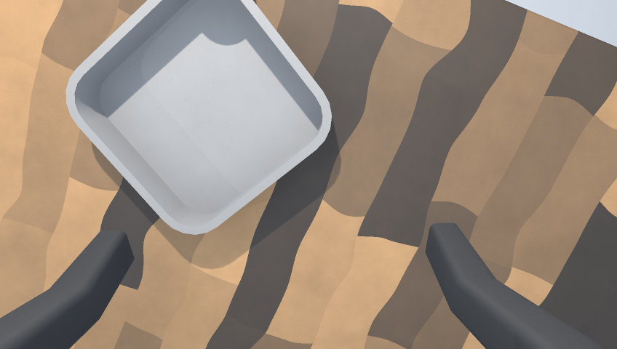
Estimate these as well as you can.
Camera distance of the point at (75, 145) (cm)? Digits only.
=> 35.6
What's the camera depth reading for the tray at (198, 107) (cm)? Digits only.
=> 34.0
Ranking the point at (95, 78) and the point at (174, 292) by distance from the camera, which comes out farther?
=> point at (174, 292)
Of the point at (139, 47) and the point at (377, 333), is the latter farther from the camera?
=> Yes.
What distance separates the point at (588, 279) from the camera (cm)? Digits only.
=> 36.3
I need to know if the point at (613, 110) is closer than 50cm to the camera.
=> Yes.
